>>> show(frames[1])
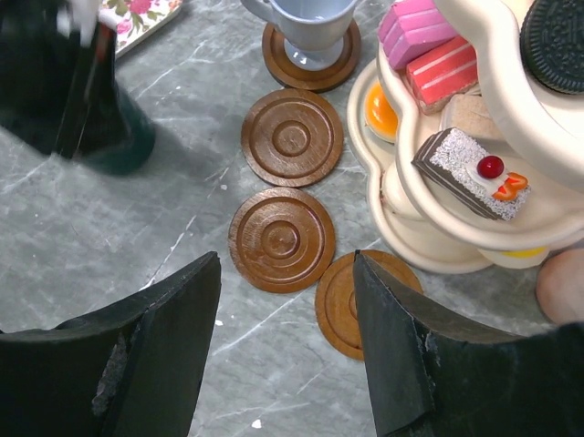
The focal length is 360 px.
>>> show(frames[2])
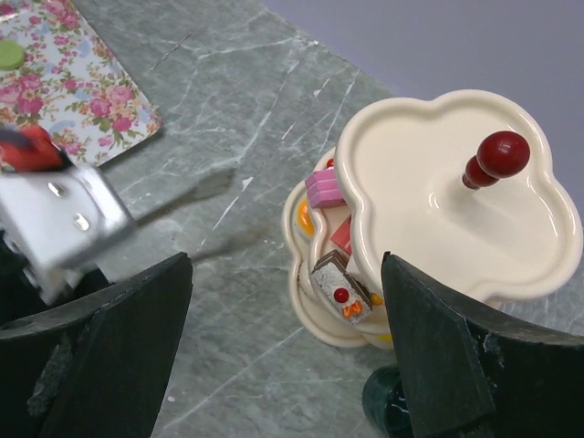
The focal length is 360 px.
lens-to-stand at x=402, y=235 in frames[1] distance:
366 millimetres
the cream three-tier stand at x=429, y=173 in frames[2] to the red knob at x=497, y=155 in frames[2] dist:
77 millimetres
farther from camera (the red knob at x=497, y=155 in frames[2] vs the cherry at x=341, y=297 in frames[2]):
The cherry
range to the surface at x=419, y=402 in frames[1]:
66 millimetres
